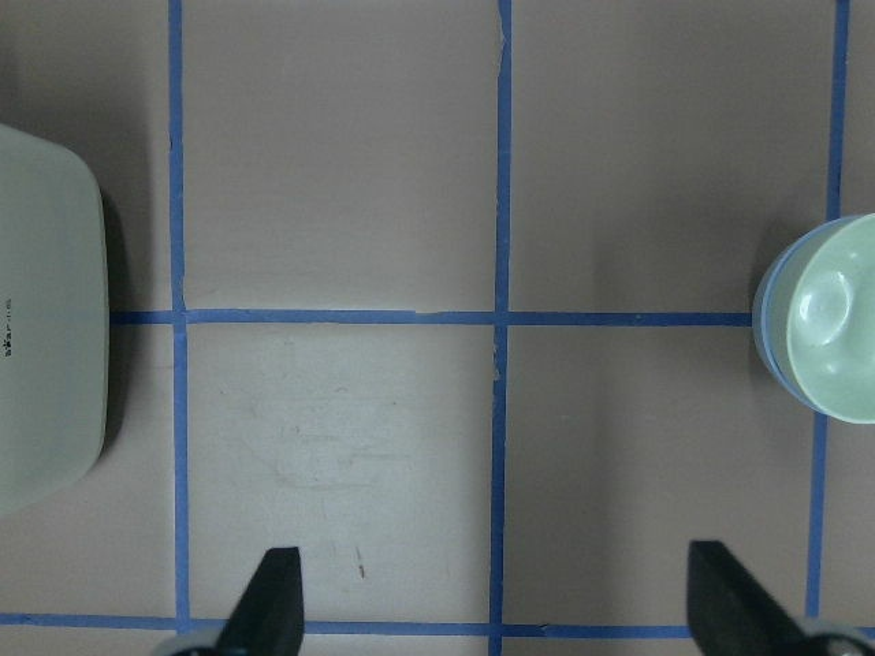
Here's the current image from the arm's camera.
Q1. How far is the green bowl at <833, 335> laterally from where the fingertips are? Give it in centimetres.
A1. Right 26.6 centimetres

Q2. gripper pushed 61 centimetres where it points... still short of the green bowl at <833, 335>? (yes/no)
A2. No

